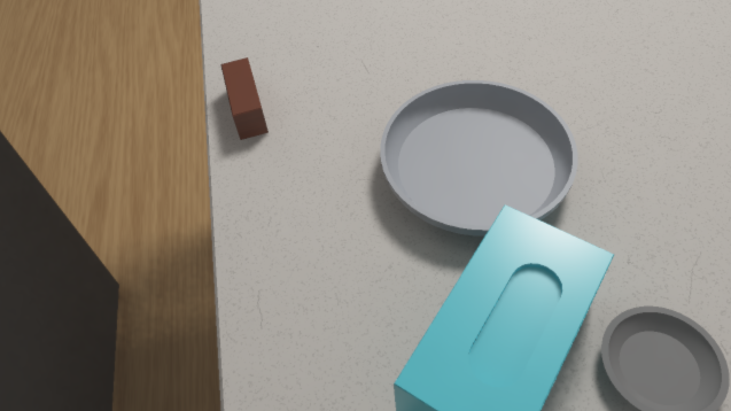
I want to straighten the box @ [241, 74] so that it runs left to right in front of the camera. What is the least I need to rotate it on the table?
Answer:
73 degrees.
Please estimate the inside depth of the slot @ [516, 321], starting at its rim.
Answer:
0.004 m.
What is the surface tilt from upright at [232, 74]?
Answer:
90 degrees.
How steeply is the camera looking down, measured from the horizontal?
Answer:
55 degrees.
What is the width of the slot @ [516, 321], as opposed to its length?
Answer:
0.024 m.
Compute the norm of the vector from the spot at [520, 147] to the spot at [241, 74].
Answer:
0.196 m.
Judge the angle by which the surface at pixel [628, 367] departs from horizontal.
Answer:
1 degree.
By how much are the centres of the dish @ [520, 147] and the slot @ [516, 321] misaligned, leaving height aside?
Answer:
0.127 m.
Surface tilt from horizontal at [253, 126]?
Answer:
90 degrees.
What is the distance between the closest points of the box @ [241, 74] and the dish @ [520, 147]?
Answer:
0.083 m.
